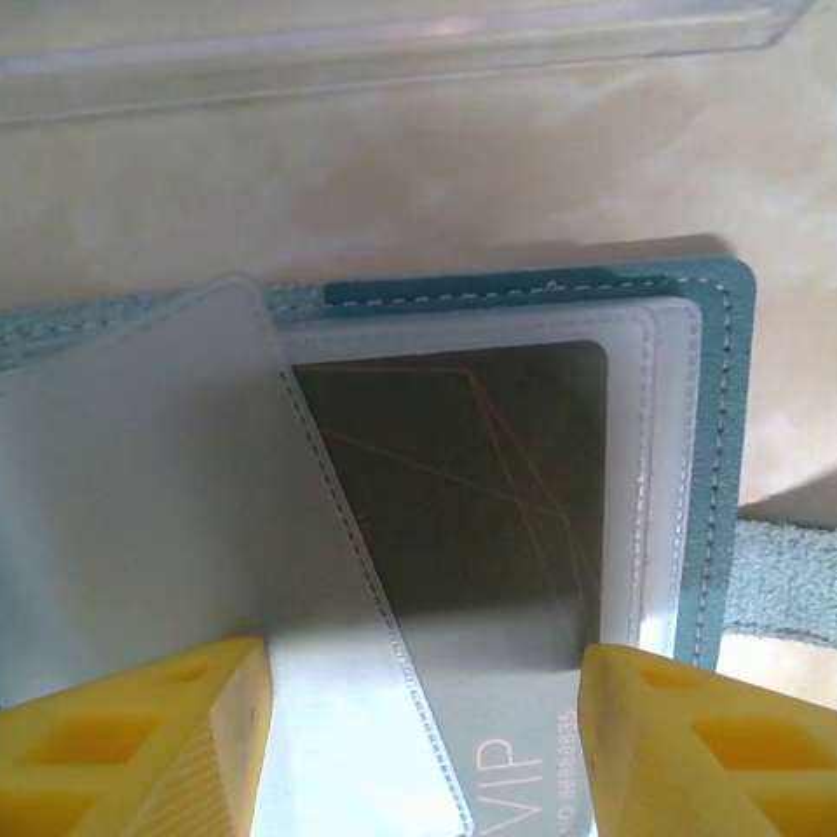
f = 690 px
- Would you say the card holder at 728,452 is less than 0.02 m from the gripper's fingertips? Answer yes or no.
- No.
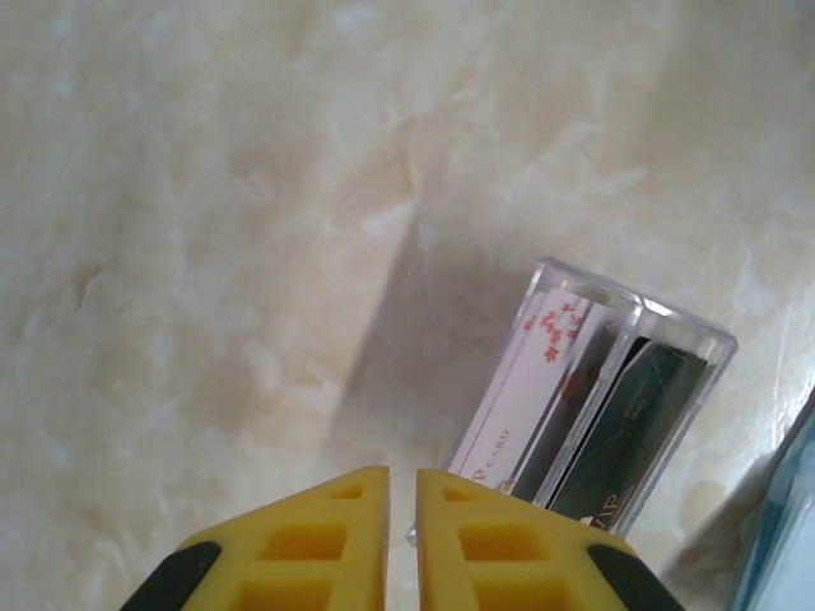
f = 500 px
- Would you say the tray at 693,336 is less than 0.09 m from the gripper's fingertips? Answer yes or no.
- No.
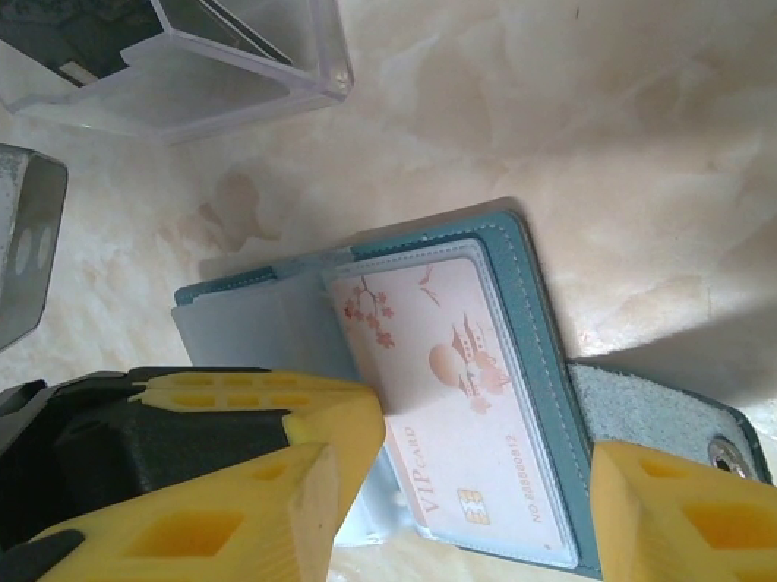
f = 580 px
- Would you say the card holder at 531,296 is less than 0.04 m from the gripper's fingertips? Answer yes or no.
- No.
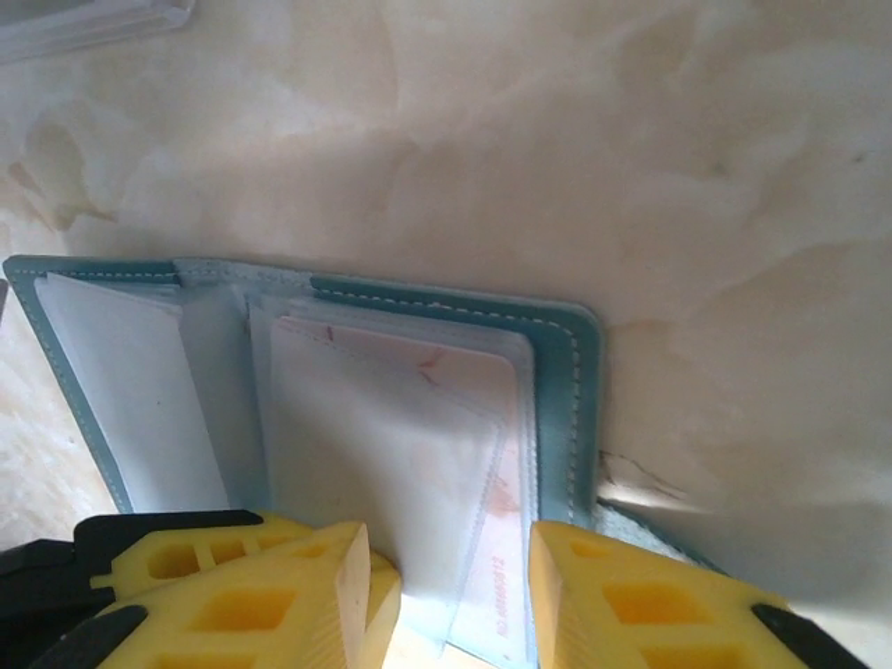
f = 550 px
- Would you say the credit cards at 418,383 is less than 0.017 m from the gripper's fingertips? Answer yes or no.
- No.
